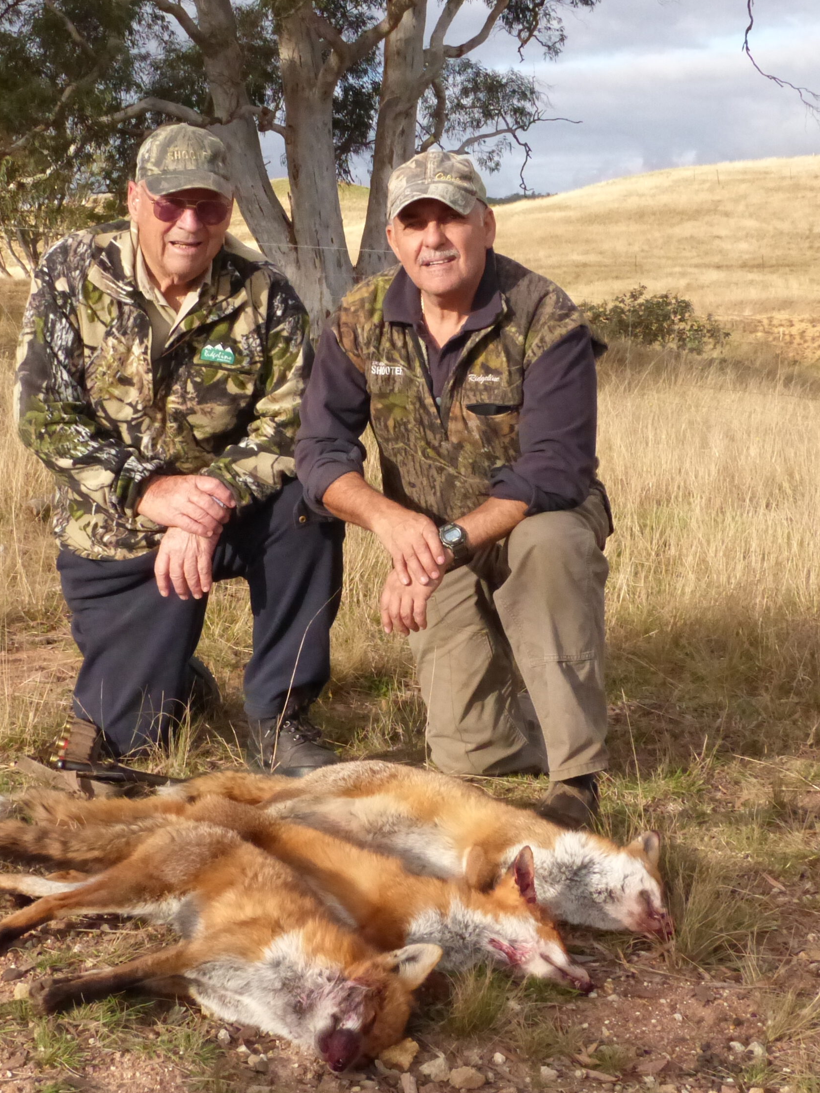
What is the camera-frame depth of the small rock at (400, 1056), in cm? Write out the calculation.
Opposite edges: (379, 1065), (418, 1044)
True span across the view ≈ 10.6 cm
Apparent span = sqrt((418 - 379)^2 + (1065 - 1044)^2) = 44 px
Focal length ≈ 1260 px
Distance = focal length * true span / apparent span = 1260 * 10.6 / 44 = 303.5 cm
